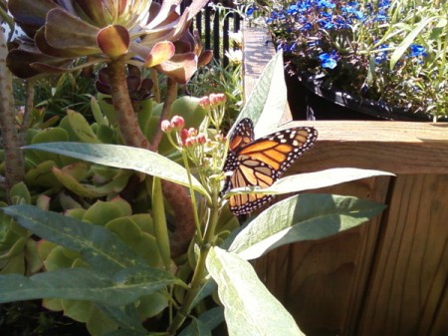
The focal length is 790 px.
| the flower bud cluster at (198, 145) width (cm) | 4.4 |
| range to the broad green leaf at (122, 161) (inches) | 19.9 |
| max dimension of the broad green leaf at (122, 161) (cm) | 11.9 |
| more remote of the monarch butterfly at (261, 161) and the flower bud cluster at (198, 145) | monarch butterfly |
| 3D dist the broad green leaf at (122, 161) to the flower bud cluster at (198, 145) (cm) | 5.0 |
